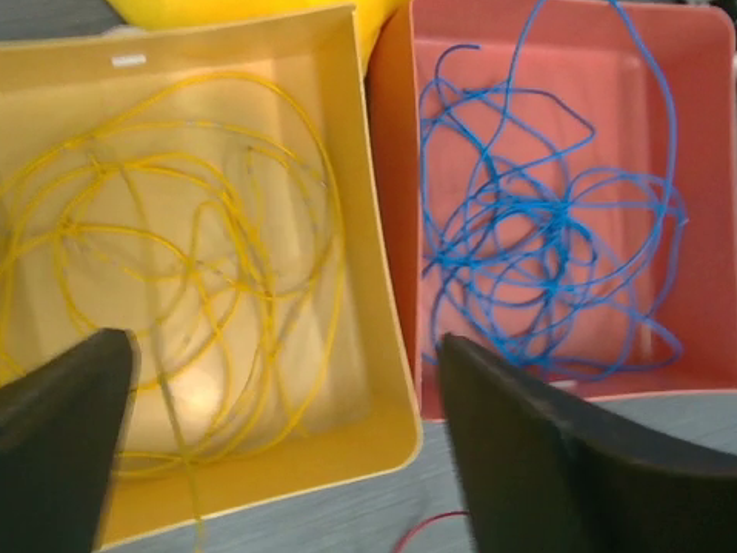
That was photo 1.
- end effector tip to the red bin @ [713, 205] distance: 28.6 centimeters
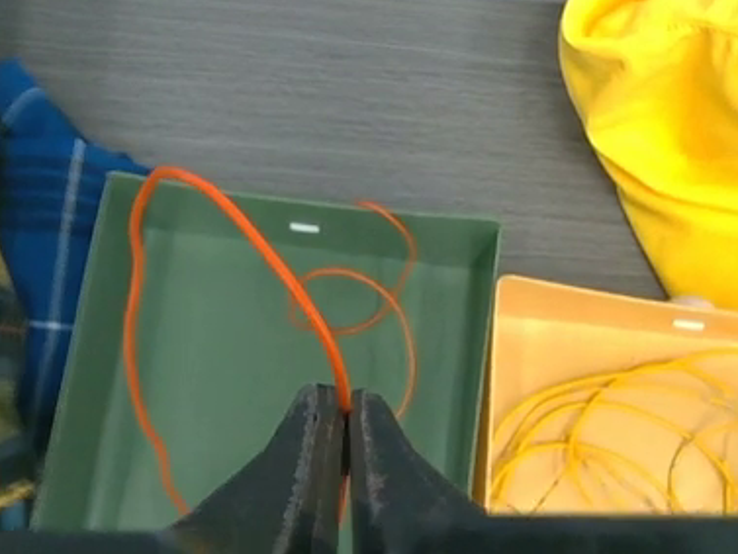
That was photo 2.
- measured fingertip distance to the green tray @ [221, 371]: 25.3 centimeters
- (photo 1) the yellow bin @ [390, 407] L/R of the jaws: right
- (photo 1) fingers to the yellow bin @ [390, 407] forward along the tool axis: 5.3 centimeters
